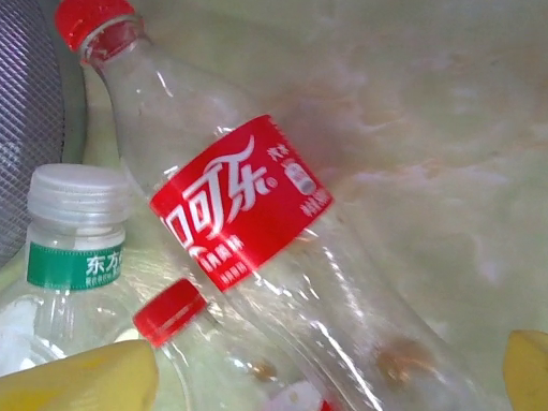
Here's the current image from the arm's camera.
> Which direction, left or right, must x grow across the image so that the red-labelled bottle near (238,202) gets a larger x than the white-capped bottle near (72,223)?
right
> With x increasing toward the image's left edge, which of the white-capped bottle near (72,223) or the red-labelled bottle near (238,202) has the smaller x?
the red-labelled bottle
